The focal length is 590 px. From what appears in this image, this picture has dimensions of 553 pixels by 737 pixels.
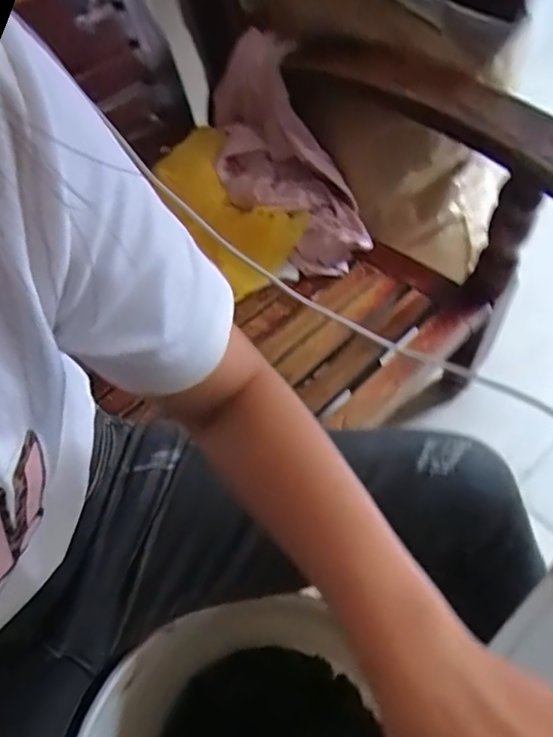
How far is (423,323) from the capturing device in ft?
2.594

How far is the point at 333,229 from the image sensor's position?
2.876ft

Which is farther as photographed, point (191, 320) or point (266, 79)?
point (266, 79)

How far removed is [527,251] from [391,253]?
0.642 ft

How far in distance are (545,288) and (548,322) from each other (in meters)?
0.083

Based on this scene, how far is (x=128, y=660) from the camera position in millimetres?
497

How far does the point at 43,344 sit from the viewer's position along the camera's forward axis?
25.5 centimetres

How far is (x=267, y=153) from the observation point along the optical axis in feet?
2.971

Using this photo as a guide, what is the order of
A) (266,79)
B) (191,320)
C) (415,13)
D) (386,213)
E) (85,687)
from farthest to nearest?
(386,213) → (266,79) → (415,13) → (85,687) → (191,320)

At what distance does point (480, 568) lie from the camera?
1.752 feet

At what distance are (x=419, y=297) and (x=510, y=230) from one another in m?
0.144

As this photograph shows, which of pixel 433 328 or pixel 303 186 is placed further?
pixel 303 186

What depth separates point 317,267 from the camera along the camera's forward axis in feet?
2.879

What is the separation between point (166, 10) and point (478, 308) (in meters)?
0.747

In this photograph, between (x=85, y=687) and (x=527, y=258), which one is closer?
(x=85, y=687)

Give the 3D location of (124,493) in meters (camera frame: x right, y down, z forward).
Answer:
(-0.131, 0.107, 0.503)

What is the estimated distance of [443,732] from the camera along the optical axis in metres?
0.254

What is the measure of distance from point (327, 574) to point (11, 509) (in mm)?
162

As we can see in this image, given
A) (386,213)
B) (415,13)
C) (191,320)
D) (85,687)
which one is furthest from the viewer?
(386,213)

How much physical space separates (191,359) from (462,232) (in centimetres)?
84.6

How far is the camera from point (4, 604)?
1.211 ft

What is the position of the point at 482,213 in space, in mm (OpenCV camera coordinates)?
(374, -283, 1068)

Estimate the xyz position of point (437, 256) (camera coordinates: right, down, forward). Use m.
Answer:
(0.295, -0.205, 1.073)
